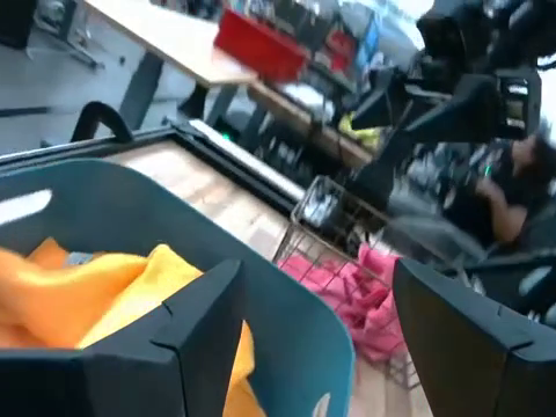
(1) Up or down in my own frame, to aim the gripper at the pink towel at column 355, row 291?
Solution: The gripper should go down.
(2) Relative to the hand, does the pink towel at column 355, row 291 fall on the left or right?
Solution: Right.
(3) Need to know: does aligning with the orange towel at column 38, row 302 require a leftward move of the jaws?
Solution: yes
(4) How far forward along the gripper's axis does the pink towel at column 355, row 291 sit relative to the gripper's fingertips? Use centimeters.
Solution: Estimated 35 cm.
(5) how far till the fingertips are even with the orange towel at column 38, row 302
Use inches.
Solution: 4 in more.
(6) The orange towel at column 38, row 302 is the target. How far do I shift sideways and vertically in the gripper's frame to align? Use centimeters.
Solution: Go 17 cm left and 8 cm down.
